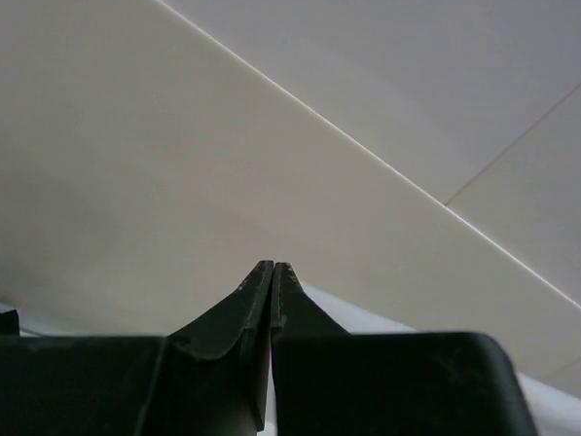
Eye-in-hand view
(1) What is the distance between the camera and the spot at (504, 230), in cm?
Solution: Looks like 59.5 cm.
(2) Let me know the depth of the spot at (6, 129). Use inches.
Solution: Roughly 18.0 in from the viewpoint.
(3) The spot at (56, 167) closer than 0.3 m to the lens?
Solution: Nope.
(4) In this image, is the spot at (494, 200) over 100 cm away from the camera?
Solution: Nope.
